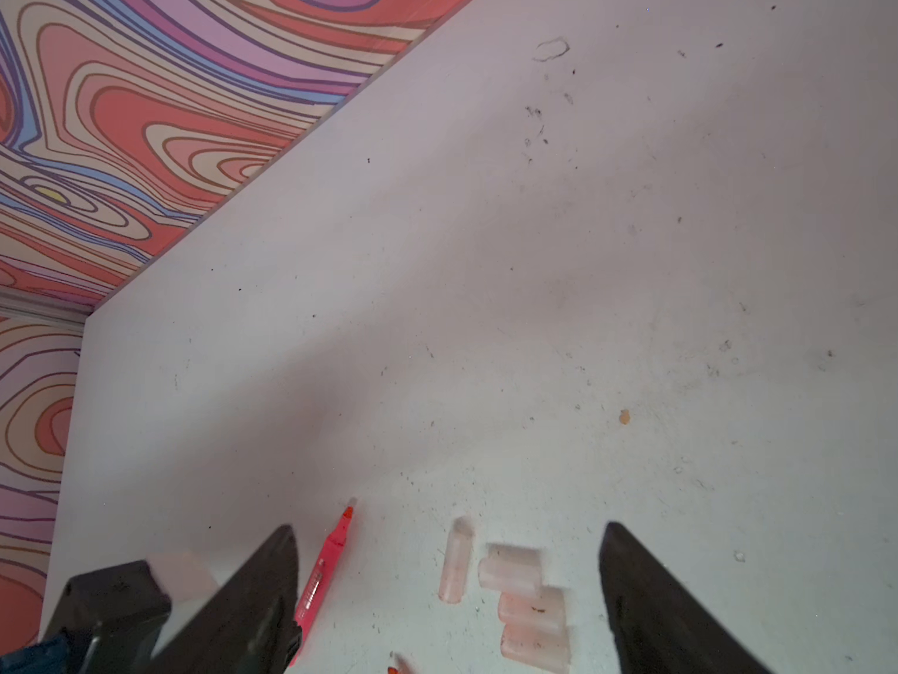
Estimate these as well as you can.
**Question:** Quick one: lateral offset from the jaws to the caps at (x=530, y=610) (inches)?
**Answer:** It's 2.1 in to the right.

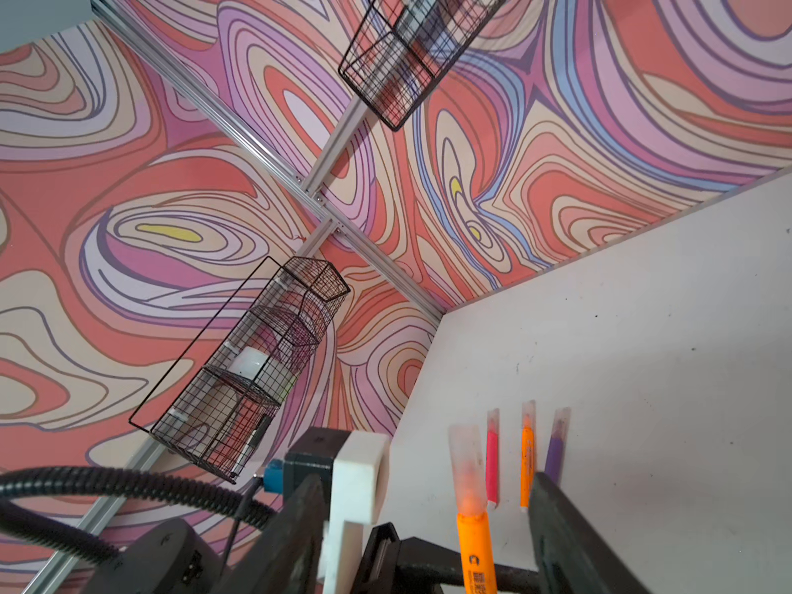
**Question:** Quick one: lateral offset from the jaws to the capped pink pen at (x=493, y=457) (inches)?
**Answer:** It's 4.2 in to the right.

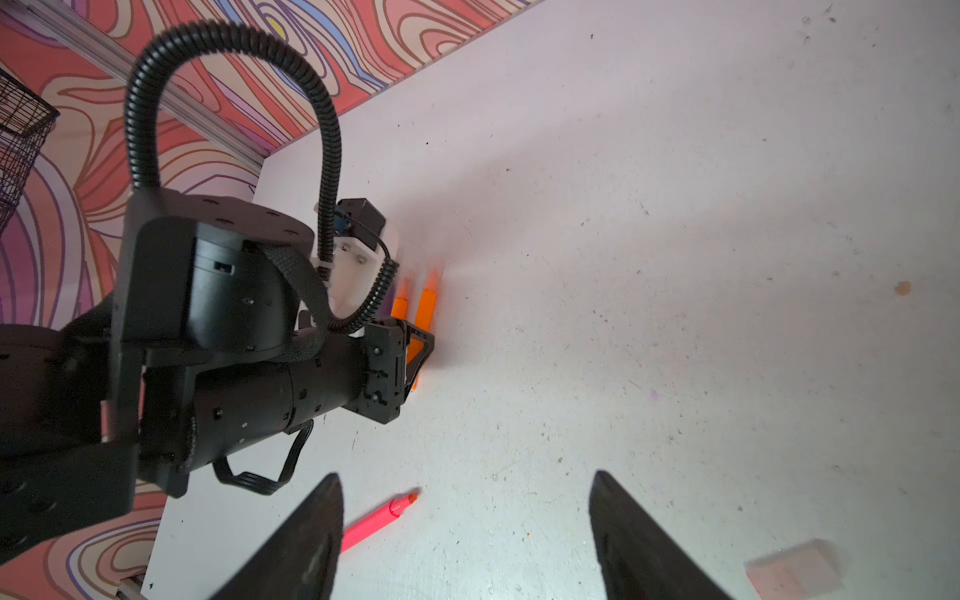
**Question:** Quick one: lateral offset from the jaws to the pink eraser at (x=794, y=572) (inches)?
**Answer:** It's 7.0 in to the right.

